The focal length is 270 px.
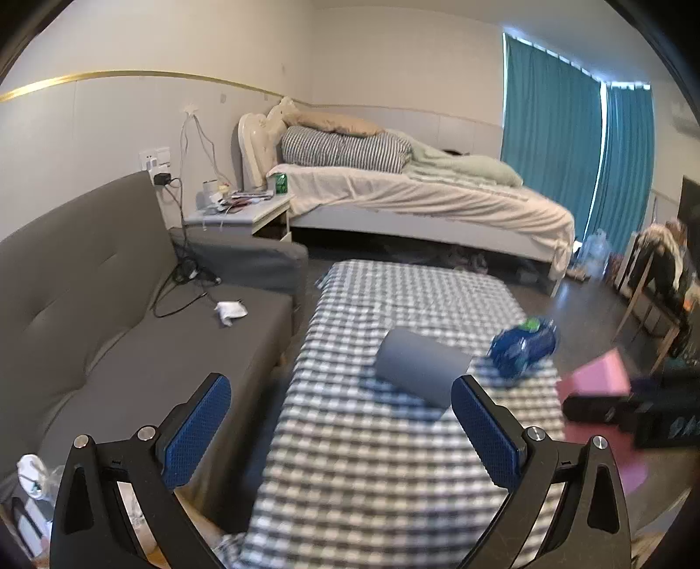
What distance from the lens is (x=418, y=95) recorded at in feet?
6.984

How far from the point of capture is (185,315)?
737 millimetres

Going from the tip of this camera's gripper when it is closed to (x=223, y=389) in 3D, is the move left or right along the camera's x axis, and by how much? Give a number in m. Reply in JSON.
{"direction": "left", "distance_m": 0.049}

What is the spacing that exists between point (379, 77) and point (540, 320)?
2.944m

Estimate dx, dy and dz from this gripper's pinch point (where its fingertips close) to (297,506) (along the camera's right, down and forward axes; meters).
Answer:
(-0.039, 0.154, 0.060)

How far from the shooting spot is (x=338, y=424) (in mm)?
272

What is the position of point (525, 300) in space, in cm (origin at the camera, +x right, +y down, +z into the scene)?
(117.1, 0.1, 141.6)

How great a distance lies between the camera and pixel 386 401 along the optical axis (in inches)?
11.81

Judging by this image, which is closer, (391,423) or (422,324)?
(391,423)

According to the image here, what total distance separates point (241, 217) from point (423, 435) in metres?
1.046

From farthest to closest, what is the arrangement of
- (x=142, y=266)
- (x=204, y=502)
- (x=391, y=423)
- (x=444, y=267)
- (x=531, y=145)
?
(x=531, y=145) → (x=444, y=267) → (x=142, y=266) → (x=204, y=502) → (x=391, y=423)

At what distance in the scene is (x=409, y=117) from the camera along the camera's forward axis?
89.56 inches

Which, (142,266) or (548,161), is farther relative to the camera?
(548,161)

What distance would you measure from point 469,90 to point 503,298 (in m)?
2.862

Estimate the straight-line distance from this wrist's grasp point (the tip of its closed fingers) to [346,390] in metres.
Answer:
0.197

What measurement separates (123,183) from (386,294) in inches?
34.70

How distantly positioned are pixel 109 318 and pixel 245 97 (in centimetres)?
149.4

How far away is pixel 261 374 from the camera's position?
0.651 meters

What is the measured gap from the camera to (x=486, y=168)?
1.642m

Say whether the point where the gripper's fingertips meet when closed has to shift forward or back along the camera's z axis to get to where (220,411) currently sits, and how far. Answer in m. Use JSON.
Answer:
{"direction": "back", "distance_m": 0.034}

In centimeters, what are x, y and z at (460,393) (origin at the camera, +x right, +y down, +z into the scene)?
(5.0, 3.9, 10.0)

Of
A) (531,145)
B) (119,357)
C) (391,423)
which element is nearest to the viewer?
(391,423)

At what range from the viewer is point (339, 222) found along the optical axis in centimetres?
150.9

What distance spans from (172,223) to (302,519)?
3.883 feet

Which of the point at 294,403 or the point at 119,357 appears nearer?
the point at 294,403

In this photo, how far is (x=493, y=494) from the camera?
0.615ft

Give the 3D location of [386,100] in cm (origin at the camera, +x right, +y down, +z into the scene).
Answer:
(48.9, -207.7, 222.3)
